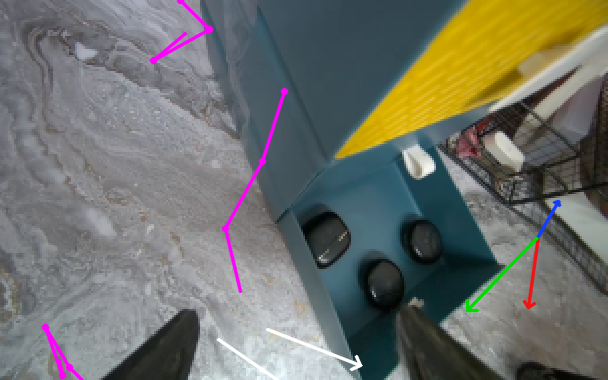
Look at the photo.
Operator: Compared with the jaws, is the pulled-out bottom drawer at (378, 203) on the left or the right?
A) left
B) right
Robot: B)
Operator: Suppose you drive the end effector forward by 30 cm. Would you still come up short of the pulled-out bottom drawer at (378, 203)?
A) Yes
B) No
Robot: B)
